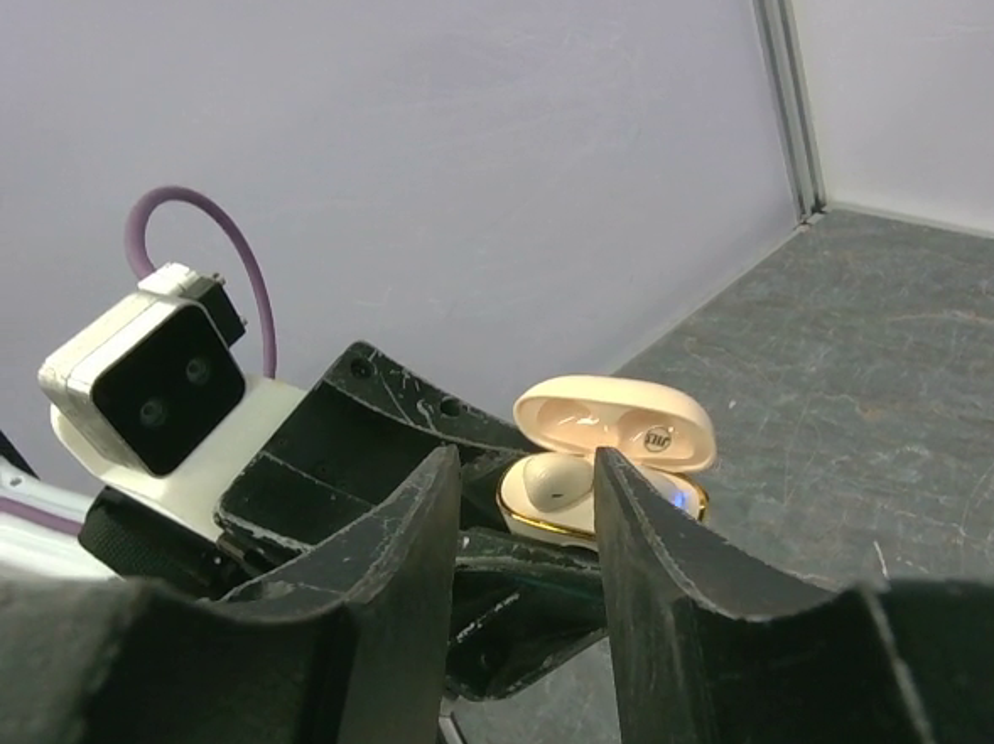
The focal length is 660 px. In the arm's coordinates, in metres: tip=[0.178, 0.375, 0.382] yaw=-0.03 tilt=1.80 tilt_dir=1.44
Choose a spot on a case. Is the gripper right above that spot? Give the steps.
Case: pixel (659, 425)
Going straight down, the gripper lands at: (574, 542)
Gap right in the picture ≈ 0.030 m
Gap up in the picture ≈ 0.013 m
Picture right, in the arm's axes = (cos(yaw), sin(yaw)) = (cos(-0.03), sin(-0.03)) = (1.000, -0.030)
Picture up, in the arm's axes = (-sin(yaw), cos(yaw)) = (0.030, 1.000)
Move = gap right × picture right + gap up × picture up = 0.030 × (1.000, -0.030) + 0.013 × (0.030, 1.000) = (0.030, 0.012) m
Goal = tip + move = (0.178, 0.375) + (0.030, 0.012) = (0.208, 0.387) m
Distance to move = √(0.030² + 0.012²) = 0.032 m
Lined up (within 0.02 m)? 0.032 ≥ 0.02, so no
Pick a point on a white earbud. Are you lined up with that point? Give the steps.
White earbud: pixel (557, 479)
Going straight down, the gripper lands at: (574, 542)
Gap right in the picture ≈ 0.001 m
Gap up in the picture ≈ 0.013 m
Picture right, in the arm's axes = (cos(yaw), sin(yaw)) = (cos(-0.03), sin(-0.03)) = (1.000, -0.030)
Picture up, in the arm's axes = (-sin(yaw), cos(yaw)) = (0.030, 1.000)
Move = gap right × picture right + gap up × picture up = 0.001 × (1.000, -0.030) + 0.013 × (0.030, 1.000) = (0.001, 0.013) m
Goal = tip + move = (0.178, 0.375) + (0.001, 0.013) = (0.179, 0.388) m
Distance to move = √(0.001² + 0.013²) = 0.013 m
Lined up (within 0.02 m)? 0.013 < 0.02, so yes
